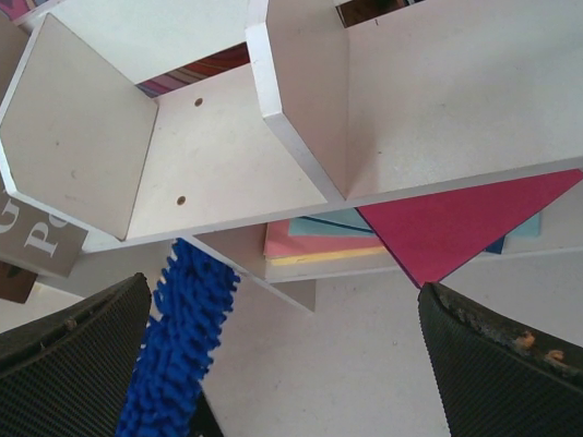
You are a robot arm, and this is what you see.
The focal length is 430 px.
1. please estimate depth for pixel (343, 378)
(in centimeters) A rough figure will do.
47 centimeters
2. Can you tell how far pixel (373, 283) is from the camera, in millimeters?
501 millimeters
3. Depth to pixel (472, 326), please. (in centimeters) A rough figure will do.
11 centimeters
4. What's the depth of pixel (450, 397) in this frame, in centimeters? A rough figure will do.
12 centimeters
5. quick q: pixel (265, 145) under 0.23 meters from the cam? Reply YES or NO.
NO
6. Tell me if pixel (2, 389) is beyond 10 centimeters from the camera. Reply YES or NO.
NO
